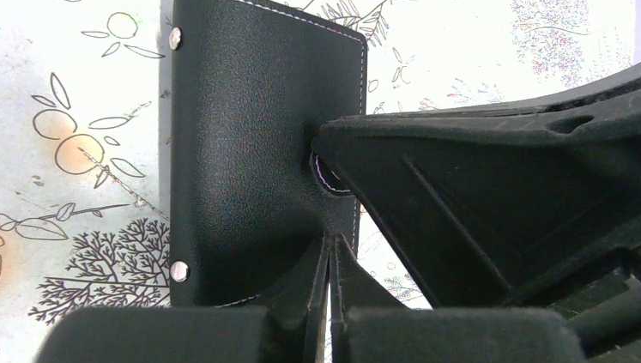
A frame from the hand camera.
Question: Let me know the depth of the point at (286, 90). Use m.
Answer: 0.131 m

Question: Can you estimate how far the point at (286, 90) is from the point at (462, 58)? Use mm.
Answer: 141 mm

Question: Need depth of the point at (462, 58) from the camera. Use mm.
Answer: 223 mm

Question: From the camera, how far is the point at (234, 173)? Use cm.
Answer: 12.2 cm

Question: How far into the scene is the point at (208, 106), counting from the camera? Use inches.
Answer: 4.6 in

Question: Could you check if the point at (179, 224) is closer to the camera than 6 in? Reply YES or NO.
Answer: YES

